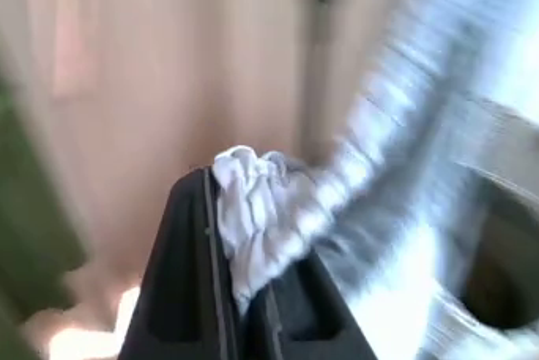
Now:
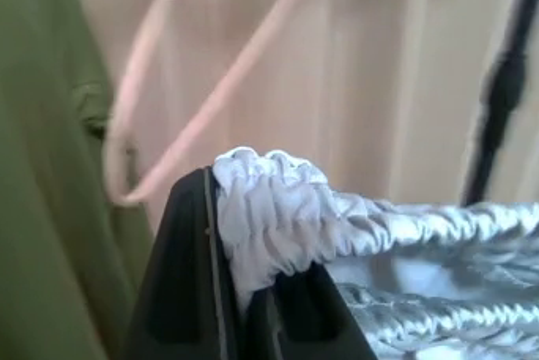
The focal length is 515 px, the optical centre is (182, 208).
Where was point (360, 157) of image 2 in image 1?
[212, 79]
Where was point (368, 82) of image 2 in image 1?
[206, 4]
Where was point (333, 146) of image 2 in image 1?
[185, 72]
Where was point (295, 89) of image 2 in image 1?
[138, 18]
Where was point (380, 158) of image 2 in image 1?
[231, 78]
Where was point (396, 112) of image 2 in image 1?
[237, 31]
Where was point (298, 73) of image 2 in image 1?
[139, 2]
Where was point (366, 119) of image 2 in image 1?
[211, 41]
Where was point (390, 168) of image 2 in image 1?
[241, 86]
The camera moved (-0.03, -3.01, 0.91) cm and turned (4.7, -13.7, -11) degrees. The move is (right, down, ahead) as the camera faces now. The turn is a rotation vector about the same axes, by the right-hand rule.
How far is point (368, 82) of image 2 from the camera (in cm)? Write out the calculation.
Same point in image 1: (206, 4)
Lens distortion: small
With the camera's turn undone = (206, 4) rotated by (-4.7, 13.7, 11) degrees = (366, 63)
Shift in y = 63 - 82 = -19 px
Pixels from centre = 63 - 208 = -145 px
Depth = (focal length × move down - pixels from centre × move ahead) / shift = (515 × (-3.01) - (-145) × 0.91) / (-19) = (-1550.15 - (-131.95)) / (-19) = -1418.2 / (-19) = 74.6 cm
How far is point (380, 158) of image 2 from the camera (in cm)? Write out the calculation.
Same point in image 1: (231, 78)
Lens distortion: small
With the camera's turn undone = (231, 78) rotated by (-4.7, 13.7, 11) degrees = (380, 140)
Shift in y = 140 - 158 = -18 px
Pixels from centre = 140 - 208 = -68 px
Depth = (focal length × move down - pixels from centre × move ahead) / shift = (515 × (-3.01) - (-68) × 0.91) / (-18) = (-1550.15 - (-61.88)) / (-18) = -1488.27 / (-18) = 82.7 cm
